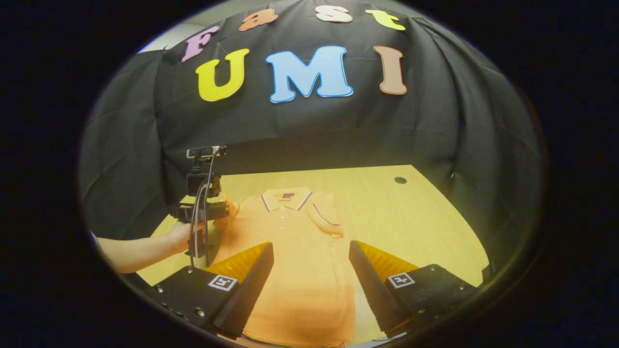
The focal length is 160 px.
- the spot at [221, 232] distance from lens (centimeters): 39.1
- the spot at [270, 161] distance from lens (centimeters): 71.6
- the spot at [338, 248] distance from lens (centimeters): 33.5
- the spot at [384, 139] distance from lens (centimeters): 63.9
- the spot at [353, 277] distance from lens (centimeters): 25.5
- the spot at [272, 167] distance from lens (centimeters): 73.2
